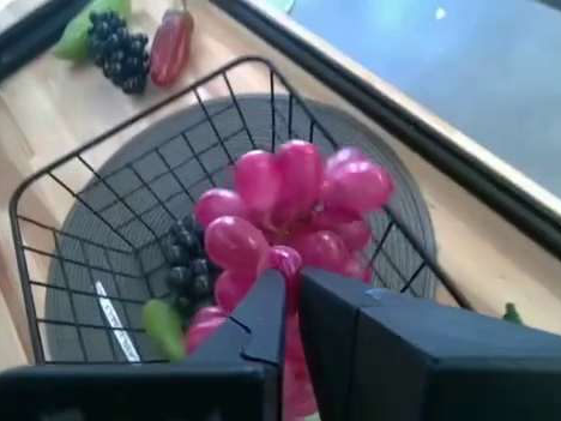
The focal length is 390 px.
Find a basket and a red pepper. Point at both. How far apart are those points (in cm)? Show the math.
Basket: pixel (98, 204), depth ~ 42.3 cm
Red pepper: pixel (170, 47), depth ~ 48.0 cm
Gap in the image plane ~ 20.8 cm
Depth gap = 48.0 - 42.3 = 5.7 cm
Total distance = sqrt(gap in the image plane**2 + depth gap**2) = sqrt(20.8**2 + 5.7**2) = 21.6 cm
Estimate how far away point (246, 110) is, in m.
0.43
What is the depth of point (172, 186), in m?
0.41
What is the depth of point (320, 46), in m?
0.44
